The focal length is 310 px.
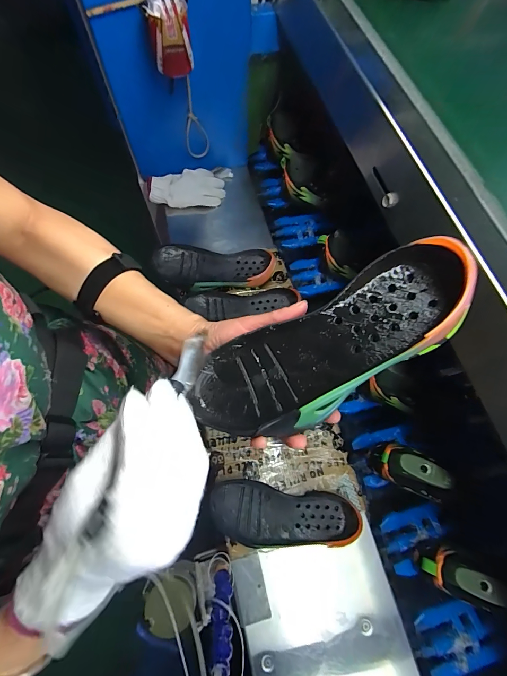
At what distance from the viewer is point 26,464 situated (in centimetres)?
23.2

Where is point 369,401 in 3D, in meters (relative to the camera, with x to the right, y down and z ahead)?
(0.237, 0.130, 0.638)

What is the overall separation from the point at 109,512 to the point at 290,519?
412 millimetres

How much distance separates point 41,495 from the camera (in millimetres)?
282

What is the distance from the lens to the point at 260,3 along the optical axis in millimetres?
576

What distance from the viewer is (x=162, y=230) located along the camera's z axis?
3.009ft

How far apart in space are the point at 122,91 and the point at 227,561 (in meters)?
0.91

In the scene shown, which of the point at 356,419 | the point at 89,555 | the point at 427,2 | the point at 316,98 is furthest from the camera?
the point at 356,419

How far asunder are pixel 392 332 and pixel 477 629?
0.60 meters

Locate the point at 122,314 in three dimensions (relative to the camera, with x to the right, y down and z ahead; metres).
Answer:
(-0.135, -0.024, 0.320)

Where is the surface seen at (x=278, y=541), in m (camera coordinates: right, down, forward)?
(0.040, 0.321, 0.492)

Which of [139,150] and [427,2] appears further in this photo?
[139,150]

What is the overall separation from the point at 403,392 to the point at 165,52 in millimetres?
717

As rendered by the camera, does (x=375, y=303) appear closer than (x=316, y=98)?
Yes

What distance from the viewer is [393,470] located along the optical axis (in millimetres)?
522

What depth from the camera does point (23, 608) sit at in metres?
0.19

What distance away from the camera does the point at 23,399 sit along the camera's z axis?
0.686 feet

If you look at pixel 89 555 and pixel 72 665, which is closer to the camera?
pixel 89 555

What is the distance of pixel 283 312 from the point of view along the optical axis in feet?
0.93

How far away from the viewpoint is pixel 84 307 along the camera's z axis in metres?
0.33

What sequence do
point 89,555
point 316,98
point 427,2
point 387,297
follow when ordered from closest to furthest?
1. point 89,555
2. point 387,297
3. point 427,2
4. point 316,98

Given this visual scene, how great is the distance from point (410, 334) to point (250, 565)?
465 millimetres

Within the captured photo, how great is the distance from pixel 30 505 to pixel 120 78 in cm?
75.3
